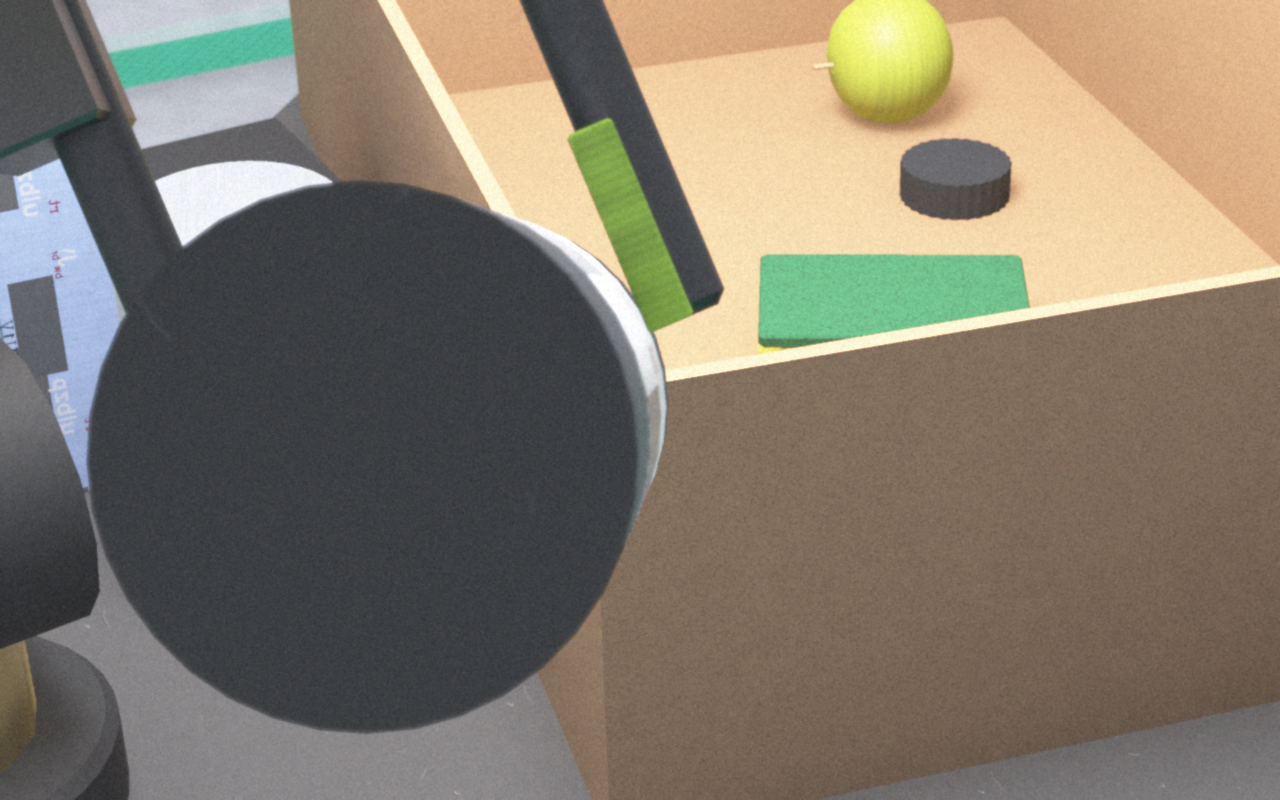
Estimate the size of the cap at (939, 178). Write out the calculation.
True size ~ 5.2 cm
Edge pixels: (900, 177), (1010, 181)
Apparent size = sqrt((1010 - 900)**2 + (181 - 177)**2) = 110 px
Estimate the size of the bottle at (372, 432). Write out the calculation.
True size ~ 6.0 cm
Edge pixels: (254, 709), (471, 203)
Apparent size = sqrt((471 - 254)**2 + (709 - 203)**2) = 551 px
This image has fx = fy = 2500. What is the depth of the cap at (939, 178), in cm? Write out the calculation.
Depth = focal length * true size / apparent size = 2500 * 5.2 / 110 = 118.2 cm
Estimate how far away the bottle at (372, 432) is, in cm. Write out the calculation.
Depth = focal length * true size / apparent size = 2500 * 6.0 / 551 = 27.2 cm
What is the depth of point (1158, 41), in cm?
121.4
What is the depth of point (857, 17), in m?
1.243
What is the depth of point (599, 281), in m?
0.324
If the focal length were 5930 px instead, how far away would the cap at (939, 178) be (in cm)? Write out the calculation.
Depth = focal length * true size / apparent size = 5930 * 5.2 / 110 = 280.3 cm
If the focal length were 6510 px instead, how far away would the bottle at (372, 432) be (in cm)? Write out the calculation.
Depth = focal length * true size / apparent size = 6510 * 6.0 / 551 = 70.9 cm
